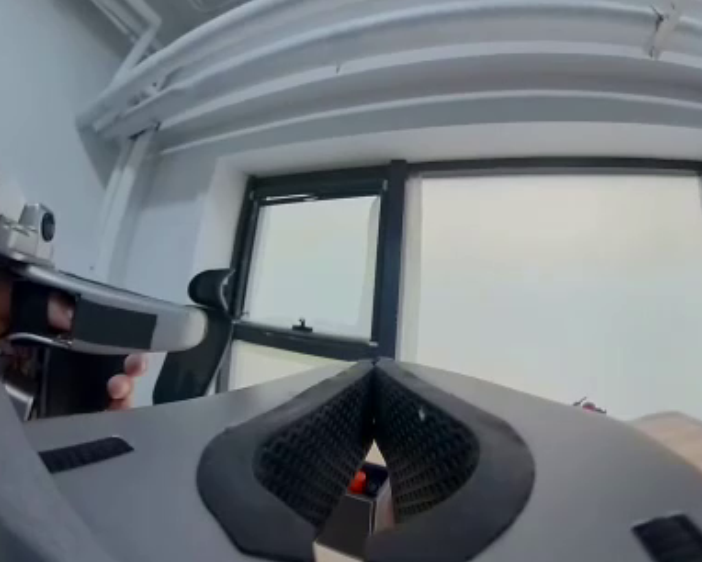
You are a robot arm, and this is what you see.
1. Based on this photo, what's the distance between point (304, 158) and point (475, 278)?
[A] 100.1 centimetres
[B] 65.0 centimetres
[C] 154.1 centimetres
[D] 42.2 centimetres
A
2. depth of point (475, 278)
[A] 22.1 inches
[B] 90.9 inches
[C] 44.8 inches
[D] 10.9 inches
C
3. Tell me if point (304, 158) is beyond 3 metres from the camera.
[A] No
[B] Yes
A
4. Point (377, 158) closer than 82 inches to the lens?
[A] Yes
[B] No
A
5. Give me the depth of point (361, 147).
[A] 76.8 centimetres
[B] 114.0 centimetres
B
